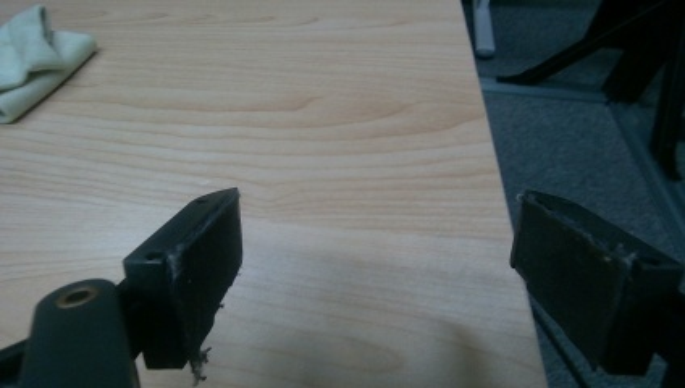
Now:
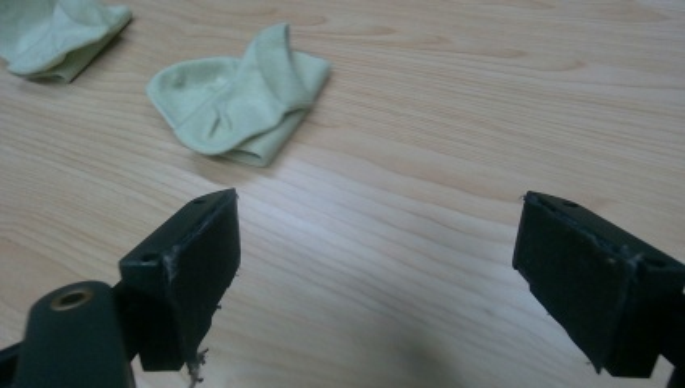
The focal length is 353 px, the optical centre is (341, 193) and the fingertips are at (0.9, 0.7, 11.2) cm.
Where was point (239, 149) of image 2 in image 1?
out of view
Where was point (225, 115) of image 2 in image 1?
out of view
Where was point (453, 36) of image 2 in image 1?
[218, 13]
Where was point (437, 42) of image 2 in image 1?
[204, 18]
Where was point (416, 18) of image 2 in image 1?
[188, 4]
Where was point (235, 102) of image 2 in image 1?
out of view
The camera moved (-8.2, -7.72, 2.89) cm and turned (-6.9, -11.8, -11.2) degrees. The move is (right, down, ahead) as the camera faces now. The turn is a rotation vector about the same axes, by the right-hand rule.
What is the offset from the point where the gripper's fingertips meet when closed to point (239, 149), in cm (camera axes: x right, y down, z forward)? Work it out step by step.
Match in image 1: out of view, so can't triangulate
Depth by eye ~ 17.9 cm
Right of the camera = (x - centre x) * depth / focal length = (239 - 341) * 17.9 / 353 = -5.2 cm
Down from the camera = (y - centre y) * depth / focal length = (149 - 193) * 17.9 / 353 = -2.2 cm
From the fingertips = (right, down, depth) - fingertips = (-5.2, -2.2, 17.9) - (0.9, 0.7, 11.2) = (-6.1, -2.9, 6.7) cm
Would the fingertips close on that exact spot? no
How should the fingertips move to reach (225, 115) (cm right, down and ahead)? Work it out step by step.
Match in image 1: out of view, so can't triangulate
Depth by eye ~ 18.6 cm
Right of the camera = (x - centre x) * depth / focal length = (225 - 341) * 18.6 / 353 = -6.1 cm
Down from the camera = (y - centre y) * depth / focal length = (115 - 193) * 18.6 / 353 = -4.1 cm
From the fingertips = (right, down, depth) - fingertips = (-6.1, -4.1, 18.6) - (0.9, 0.7, 11.2) = (-7.0, -4.8, 7.4) cm
Would the fingertips close on that exact spot? no
